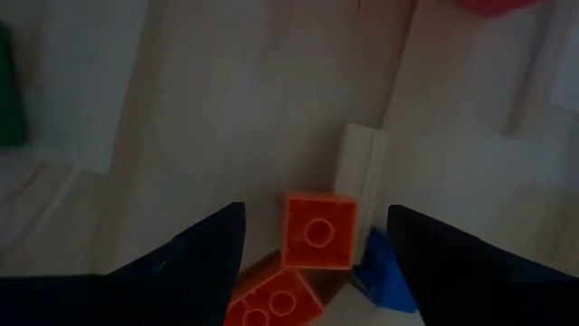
[request] Say the blue brick located at (380, 271) is blown leftward. Does it drift toward the edge or the middle of the image?
[reply] the middle
[request] To tow the blue brick located at (380, 271) closer to the centre of the photo, which side of it should the rope be tied to, right or left?
[reply] left
[request] If detections are sorted by top-left-origin y in descending order, which comes first, the tan wooden block located at (364, 172) or the blue brick located at (380, 271)?
[reply] the blue brick
